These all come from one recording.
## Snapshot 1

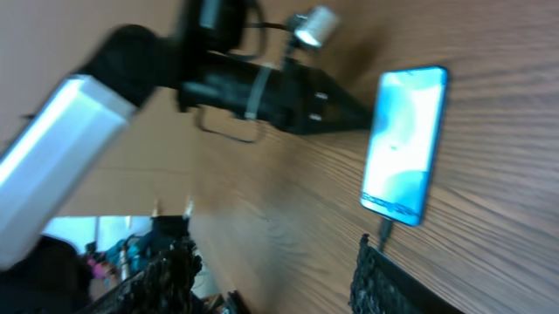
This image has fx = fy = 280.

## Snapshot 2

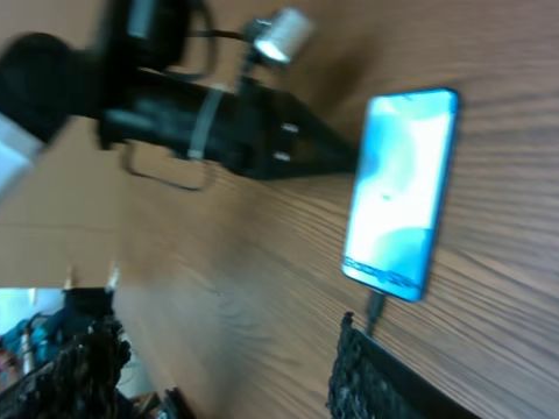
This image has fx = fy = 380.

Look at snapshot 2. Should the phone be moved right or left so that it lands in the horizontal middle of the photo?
left
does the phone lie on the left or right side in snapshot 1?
right
